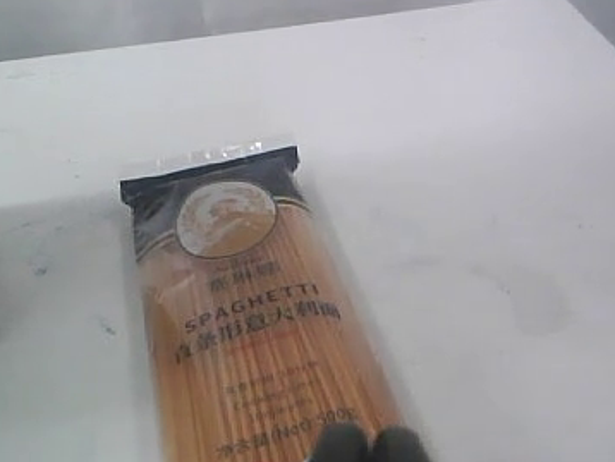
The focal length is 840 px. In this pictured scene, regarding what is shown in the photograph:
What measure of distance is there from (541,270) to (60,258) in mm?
254

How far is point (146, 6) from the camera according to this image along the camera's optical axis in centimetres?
78.5

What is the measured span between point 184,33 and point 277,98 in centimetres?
23.6

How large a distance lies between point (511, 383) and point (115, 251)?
229 millimetres

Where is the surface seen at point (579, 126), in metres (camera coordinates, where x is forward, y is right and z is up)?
(0.519, 0.169, 0.065)

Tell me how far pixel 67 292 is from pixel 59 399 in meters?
0.08

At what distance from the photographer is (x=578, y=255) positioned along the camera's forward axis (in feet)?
1.35

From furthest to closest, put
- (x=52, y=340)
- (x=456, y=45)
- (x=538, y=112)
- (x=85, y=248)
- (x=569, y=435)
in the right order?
(x=456, y=45) → (x=538, y=112) → (x=85, y=248) → (x=52, y=340) → (x=569, y=435)

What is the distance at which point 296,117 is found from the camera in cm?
57.4

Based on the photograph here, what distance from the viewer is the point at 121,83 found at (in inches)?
25.90

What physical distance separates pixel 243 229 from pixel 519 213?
0.15 m

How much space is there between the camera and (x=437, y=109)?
562 millimetres

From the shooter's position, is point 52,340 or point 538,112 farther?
point 538,112

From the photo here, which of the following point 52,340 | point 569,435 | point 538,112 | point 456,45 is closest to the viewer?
point 569,435

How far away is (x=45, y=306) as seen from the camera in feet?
1.42

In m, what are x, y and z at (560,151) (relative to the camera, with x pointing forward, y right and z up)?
(0.497, 0.151, 0.047)

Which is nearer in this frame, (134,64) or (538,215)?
(538,215)

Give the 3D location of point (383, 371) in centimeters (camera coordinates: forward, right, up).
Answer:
(36.2, 3.3, -6.1)

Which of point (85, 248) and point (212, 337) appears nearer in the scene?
point (212, 337)

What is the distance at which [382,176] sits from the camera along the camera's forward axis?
0.50m

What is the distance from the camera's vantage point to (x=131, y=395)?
372 millimetres

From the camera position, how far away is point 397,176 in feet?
1.63

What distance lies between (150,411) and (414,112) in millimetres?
286
